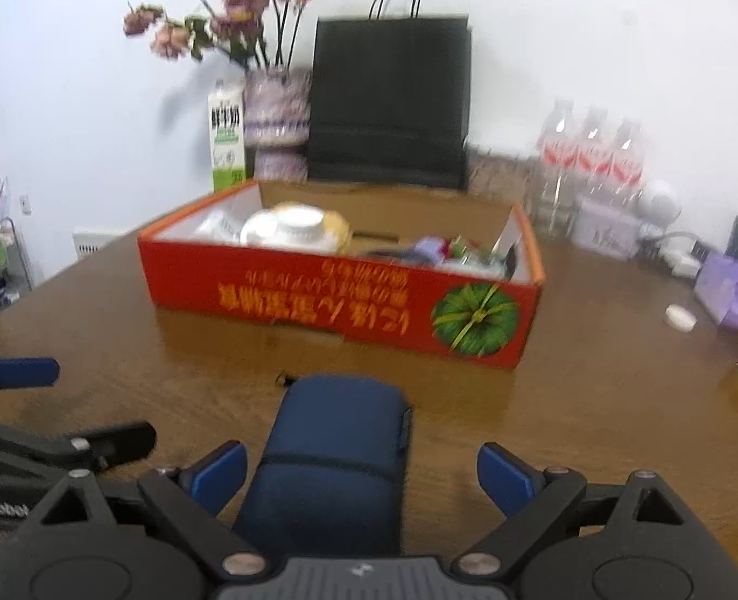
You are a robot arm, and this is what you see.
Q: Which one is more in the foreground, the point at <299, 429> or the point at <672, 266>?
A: The point at <299, 429>
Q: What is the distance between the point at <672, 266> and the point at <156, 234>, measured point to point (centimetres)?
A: 69.8 cm
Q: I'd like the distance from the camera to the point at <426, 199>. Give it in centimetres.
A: 46.4 cm
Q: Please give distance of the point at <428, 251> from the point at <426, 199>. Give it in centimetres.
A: 7.1 cm
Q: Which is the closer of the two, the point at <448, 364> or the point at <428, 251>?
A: The point at <448, 364>
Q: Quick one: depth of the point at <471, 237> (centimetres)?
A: 47.0 cm
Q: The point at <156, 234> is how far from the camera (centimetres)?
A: 33.4 cm
